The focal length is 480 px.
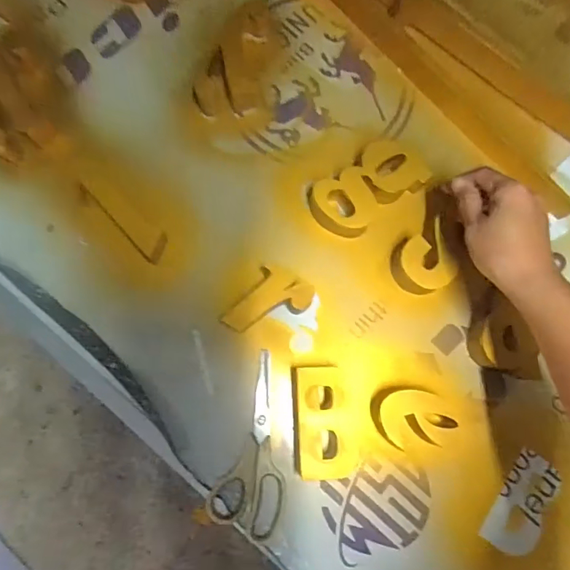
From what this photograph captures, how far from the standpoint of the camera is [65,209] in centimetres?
53.1

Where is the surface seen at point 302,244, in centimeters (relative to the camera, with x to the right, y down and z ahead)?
(2.0, -4.7, 55.3)

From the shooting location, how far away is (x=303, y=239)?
1.819 ft

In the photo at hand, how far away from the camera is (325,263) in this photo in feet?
1.802

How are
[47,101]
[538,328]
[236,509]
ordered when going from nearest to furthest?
1. [538,328]
2. [236,509]
3. [47,101]

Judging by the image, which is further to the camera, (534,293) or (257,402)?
(257,402)

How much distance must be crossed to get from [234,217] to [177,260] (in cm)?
8.2

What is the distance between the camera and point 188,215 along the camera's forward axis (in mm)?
548

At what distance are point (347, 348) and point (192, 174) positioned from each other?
268mm

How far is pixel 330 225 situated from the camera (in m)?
0.556

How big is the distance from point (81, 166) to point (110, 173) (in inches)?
1.27

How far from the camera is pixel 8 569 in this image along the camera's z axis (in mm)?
1102

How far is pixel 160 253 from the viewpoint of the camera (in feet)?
1.756

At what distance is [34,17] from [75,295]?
356mm

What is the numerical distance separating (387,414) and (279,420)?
0.114 meters

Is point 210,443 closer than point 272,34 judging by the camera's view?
Yes

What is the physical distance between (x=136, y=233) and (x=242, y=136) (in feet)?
0.560

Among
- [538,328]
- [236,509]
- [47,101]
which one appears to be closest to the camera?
[538,328]

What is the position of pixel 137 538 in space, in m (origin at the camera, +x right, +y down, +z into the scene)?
(-0.367, 0.630, 1.190)

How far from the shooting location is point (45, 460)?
47.42 inches

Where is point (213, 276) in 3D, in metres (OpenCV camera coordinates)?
(-0.081, -0.010, 0.543)

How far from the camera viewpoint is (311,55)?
600 mm

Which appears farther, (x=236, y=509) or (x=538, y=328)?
(x=236, y=509)
